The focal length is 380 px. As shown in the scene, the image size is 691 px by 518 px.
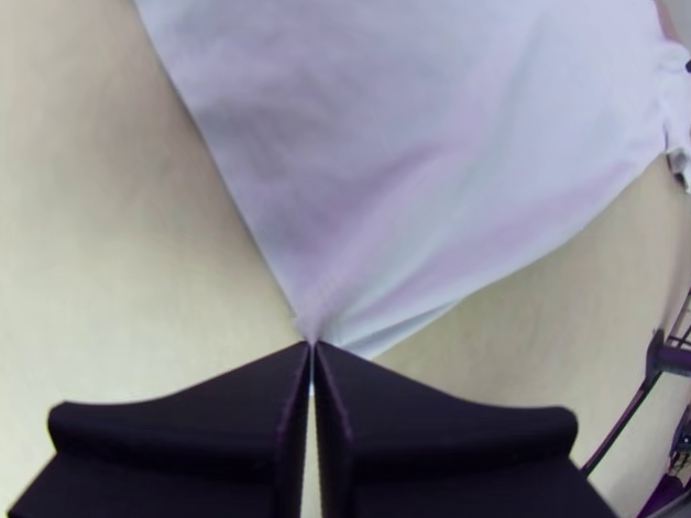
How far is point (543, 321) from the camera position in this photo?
0.673 feet

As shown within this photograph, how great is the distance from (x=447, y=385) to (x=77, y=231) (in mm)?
175

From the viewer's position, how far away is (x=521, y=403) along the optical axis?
20.2cm

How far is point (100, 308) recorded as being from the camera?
115 millimetres

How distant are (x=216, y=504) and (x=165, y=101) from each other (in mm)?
133

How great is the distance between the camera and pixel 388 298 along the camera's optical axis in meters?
0.160

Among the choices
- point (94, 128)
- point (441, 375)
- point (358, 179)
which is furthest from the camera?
point (441, 375)

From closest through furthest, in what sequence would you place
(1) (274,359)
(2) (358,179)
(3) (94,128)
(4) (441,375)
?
(1) (274,359)
(3) (94,128)
(2) (358,179)
(4) (441,375)

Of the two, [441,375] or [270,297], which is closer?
[270,297]

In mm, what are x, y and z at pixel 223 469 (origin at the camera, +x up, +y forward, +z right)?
(-24, 37, -13)

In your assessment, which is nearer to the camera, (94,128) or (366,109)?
(94,128)

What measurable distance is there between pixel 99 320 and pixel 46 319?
2.2cm

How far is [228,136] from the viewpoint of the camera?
13.1 cm

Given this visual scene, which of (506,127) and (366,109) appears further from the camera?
(506,127)

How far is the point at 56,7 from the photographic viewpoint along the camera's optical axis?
0.097m

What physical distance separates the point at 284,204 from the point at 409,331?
78 mm

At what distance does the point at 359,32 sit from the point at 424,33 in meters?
0.036

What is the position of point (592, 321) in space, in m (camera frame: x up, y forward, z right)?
(-0.046, 0.232, 0.180)

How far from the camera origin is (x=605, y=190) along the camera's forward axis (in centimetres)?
22.3

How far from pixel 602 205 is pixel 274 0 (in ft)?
0.798

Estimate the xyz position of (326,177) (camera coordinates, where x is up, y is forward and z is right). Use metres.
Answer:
(0.032, 0.145, -0.007)

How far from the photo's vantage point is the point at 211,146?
0.424ft

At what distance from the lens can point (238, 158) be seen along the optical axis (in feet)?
0.437
